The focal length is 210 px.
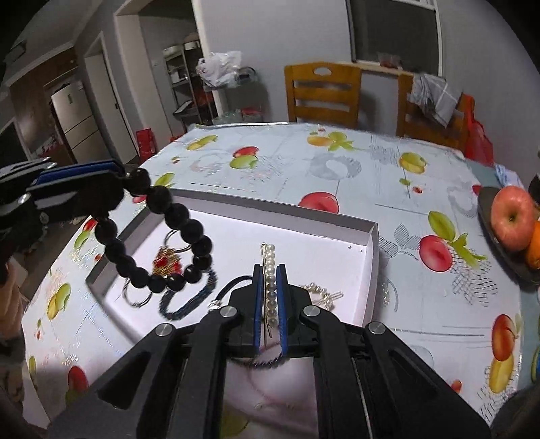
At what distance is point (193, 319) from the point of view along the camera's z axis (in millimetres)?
178

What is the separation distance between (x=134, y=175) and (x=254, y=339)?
8.5 cm

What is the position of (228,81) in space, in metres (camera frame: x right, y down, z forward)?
(-0.214, -0.763, 0.933)

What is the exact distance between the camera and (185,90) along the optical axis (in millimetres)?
2040

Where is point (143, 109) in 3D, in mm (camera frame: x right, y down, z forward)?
(-1374, -1235, 1752)

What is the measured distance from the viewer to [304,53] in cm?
86.1

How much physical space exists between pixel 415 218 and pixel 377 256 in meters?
0.13

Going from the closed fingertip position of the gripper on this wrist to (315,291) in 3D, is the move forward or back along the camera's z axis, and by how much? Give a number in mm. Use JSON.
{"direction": "forward", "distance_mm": 55}

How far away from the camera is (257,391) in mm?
125

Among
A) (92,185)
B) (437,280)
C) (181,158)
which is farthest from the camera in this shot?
(181,158)

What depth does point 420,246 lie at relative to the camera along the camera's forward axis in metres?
0.20

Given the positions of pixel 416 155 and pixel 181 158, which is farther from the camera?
pixel 181 158

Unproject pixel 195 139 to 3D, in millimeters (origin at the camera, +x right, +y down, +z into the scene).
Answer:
(-203, -233, 531)

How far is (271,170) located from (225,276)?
206 mm

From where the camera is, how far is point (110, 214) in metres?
0.34

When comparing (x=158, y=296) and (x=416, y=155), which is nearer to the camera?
(x=158, y=296)

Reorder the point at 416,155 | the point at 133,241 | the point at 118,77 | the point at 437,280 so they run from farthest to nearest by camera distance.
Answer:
1. the point at 118,77
2. the point at 416,155
3. the point at 133,241
4. the point at 437,280

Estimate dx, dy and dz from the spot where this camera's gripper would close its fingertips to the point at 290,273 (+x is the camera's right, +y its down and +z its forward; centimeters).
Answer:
(2.2, 1.5, 7.3)

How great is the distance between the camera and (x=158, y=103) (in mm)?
1886

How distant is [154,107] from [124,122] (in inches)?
44.66

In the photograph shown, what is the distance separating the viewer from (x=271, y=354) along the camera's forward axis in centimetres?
14.7

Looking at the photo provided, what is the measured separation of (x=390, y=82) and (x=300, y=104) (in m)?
0.55

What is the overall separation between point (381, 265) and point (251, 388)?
0.17m

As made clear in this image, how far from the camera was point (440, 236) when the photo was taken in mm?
200

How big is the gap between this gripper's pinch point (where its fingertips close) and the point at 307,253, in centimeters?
9.6

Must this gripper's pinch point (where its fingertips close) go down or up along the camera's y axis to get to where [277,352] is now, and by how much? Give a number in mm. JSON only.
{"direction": "down", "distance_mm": 72}
